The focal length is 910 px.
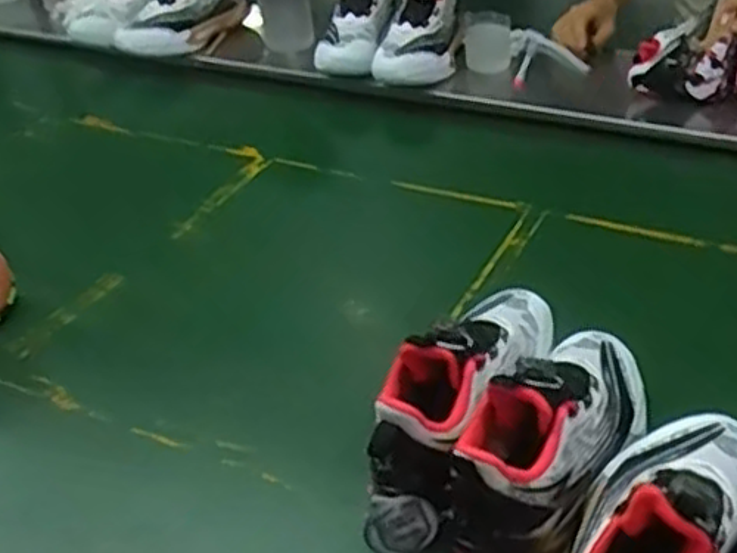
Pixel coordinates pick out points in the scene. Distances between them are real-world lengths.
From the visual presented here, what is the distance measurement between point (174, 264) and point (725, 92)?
696 millimetres

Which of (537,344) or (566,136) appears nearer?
(537,344)

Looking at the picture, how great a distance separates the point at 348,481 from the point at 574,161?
612 mm

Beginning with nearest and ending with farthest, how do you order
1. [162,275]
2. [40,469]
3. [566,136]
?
1. [40,469]
2. [162,275]
3. [566,136]

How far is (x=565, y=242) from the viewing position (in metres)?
0.96

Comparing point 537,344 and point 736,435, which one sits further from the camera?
point 537,344

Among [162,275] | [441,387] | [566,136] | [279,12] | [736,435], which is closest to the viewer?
[736,435]

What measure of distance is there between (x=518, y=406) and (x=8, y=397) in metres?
0.49

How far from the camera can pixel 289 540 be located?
679 millimetres

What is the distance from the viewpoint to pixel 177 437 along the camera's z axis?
2.622ft

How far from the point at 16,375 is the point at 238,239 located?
0.28 meters

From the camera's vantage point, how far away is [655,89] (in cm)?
111.6

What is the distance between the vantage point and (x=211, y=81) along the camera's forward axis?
57.01 inches

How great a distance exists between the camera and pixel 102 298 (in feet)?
3.23

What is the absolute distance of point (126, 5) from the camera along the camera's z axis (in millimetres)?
1471

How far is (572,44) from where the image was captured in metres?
1.27

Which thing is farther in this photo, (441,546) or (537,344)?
(537,344)

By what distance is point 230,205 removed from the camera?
110.6cm

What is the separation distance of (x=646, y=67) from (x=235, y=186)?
0.54m

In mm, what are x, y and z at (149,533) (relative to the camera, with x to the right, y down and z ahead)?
(-162, 191, 700)

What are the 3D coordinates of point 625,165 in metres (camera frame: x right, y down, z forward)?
(0.331, -0.143, 1.141)

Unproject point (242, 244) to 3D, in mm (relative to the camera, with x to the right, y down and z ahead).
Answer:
(-143, -37, 1052)

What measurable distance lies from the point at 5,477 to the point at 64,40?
3.114 ft
